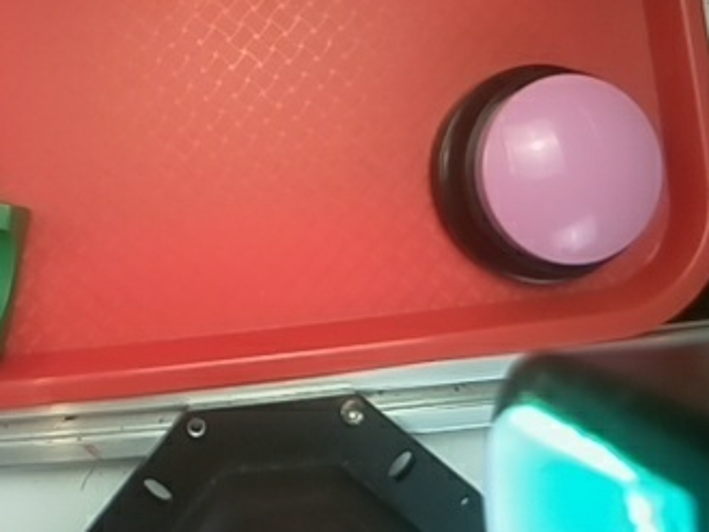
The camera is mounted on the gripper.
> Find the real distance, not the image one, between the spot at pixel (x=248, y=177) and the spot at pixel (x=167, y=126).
roughly 0.043 m
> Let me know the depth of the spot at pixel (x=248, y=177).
roughly 0.308 m
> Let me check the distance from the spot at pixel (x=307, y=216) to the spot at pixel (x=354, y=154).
roughly 0.035 m
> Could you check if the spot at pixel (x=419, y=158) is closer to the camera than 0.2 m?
no
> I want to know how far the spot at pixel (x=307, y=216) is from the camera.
roughly 0.314 m
